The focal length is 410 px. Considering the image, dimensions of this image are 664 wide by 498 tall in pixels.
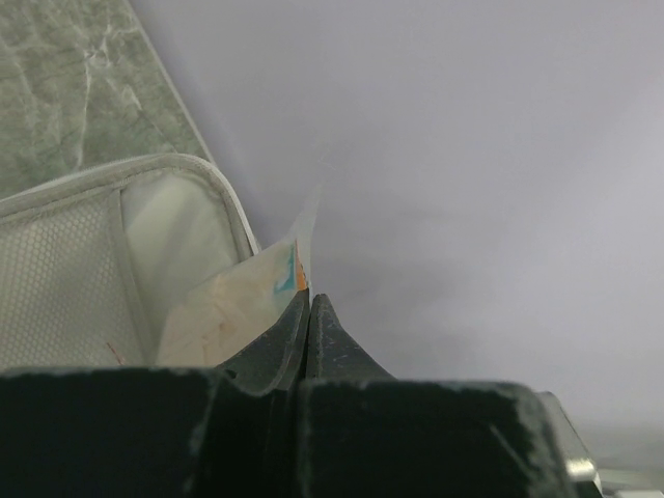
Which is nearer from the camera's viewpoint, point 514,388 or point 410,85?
point 514,388

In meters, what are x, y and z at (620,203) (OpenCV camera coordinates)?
(0.281, -0.046, 0.388)

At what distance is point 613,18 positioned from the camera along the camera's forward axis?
325mm

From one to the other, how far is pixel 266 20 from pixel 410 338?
0.459 meters

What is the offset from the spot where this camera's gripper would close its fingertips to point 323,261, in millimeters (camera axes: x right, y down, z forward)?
(-5, -2, 454)

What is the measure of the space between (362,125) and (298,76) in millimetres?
97

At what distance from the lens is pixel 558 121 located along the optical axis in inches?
14.89

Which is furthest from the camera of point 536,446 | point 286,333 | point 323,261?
point 323,261

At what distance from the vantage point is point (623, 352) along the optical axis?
1.514 feet

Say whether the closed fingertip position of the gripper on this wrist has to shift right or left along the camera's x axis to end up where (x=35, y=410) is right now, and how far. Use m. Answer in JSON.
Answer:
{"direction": "left", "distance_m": 0.018}

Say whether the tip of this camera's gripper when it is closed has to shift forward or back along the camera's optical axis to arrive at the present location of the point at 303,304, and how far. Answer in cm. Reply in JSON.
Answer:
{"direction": "back", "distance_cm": 2.3}

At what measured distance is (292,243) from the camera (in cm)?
16.7

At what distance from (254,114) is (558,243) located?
0.399 m

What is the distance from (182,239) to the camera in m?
0.227

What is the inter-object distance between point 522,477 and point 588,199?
448mm

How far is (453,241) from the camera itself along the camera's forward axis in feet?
1.603

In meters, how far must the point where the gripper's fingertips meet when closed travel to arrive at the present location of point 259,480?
0.093

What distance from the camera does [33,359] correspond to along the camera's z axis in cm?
21.8

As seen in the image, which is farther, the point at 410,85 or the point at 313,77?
the point at 313,77

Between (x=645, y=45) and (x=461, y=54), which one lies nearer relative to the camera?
(x=645, y=45)

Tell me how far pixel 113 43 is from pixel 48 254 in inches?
14.65

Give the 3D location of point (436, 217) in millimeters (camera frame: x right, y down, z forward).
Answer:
(126, -41, 484)

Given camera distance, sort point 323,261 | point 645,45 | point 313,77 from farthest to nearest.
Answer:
point 323,261, point 313,77, point 645,45

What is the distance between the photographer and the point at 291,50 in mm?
468

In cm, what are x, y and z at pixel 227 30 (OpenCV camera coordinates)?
(-12.6, -27.1, 49.4)

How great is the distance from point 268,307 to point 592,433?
58.0cm

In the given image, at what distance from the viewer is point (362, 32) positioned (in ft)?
1.382
